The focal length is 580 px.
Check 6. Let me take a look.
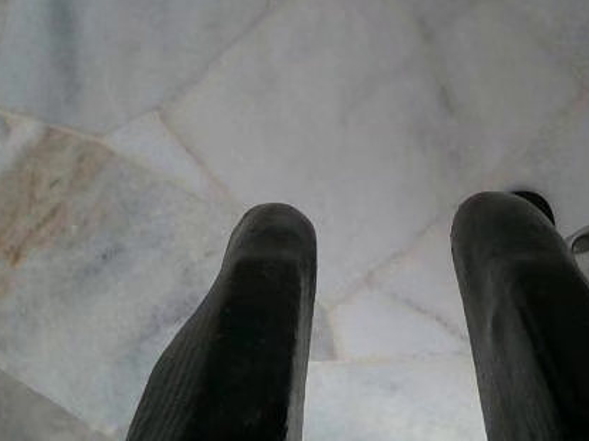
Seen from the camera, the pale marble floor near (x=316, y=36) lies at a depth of 0.674 meters.
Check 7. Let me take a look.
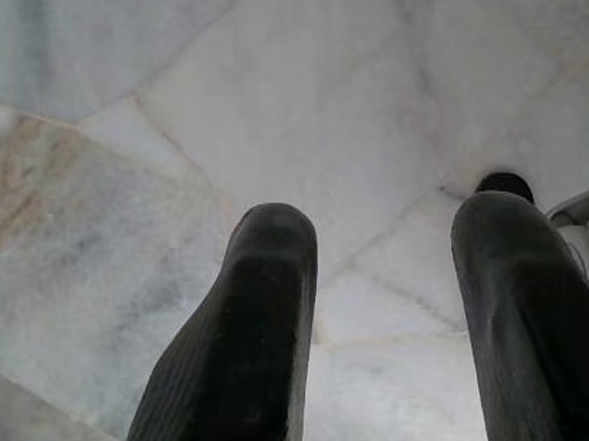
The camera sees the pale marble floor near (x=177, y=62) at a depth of 0.705 meters.
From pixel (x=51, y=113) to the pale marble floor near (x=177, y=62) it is 0.175 meters.
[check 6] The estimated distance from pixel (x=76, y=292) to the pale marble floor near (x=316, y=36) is 0.442 meters.
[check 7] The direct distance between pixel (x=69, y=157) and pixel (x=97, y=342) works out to 0.230 meters.
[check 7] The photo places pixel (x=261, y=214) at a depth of 0.094 meters.
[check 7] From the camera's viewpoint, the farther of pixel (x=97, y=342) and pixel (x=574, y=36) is pixel (x=97, y=342).
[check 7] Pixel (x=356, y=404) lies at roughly 0.684 meters from the camera.
